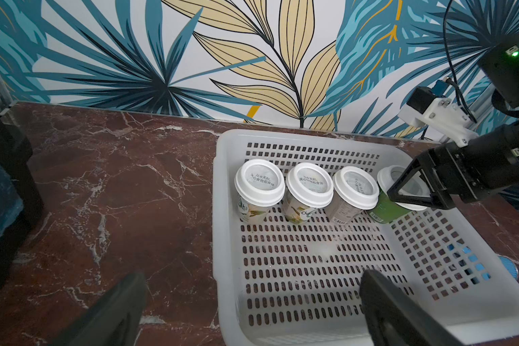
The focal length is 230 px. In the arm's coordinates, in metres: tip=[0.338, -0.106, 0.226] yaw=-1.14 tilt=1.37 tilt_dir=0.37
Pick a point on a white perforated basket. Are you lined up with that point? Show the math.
White perforated basket: at (219, 230)
Where the gripper would land, going straight down: below the picture
Offset right in the picture ≈ -0.006 m
Offset up in the picture ≈ 0.088 m
Picture right, in the arm's axes = (cos(yaw), sin(yaw)) = (cos(-1.14), sin(-1.14)) = (0.418, -0.909)
Picture up, in the arm's axes = (-sin(yaw), cos(yaw)) = (0.909, 0.418)
Move = offset right * picture right + offset up * picture up = -0.006 * (0.418, -0.909) + 0.088 * (0.909, 0.418) = (0.077, 0.042) m
New position = tip + move = (0.338, -0.106) + (0.077, 0.042) = (0.415, -0.064) m
Distance to move = sqrt(0.077^2 + 0.042^2) = 0.088 m
Lined up (within 0.02 m)? 0.088 >= 0.02, so no
